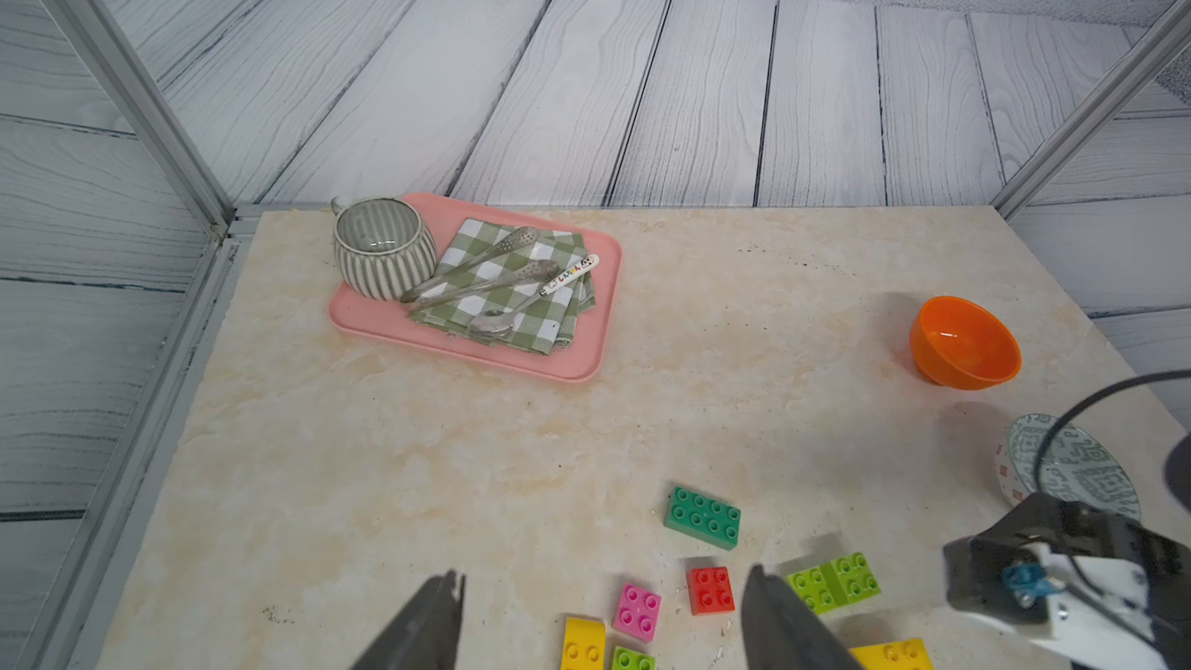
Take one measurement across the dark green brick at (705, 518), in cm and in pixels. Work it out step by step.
Real size: about 6.2 cm
Edges: (669, 505), (738, 531)
Size in the image = sqrt((738 - 669)^2 + (531 - 505)^2) = 74 px
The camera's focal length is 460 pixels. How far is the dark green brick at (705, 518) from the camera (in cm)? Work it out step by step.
Distance = focal length * real size / size in the image = 460 * 6.2 / 74 = 38.5 cm
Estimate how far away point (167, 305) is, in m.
0.49
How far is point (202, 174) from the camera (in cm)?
53.3
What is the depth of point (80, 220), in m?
0.42
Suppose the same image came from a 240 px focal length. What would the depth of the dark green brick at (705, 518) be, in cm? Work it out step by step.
Distance = focal length * real size / size in the image = 240 * 6.2 / 74 = 20.1 cm
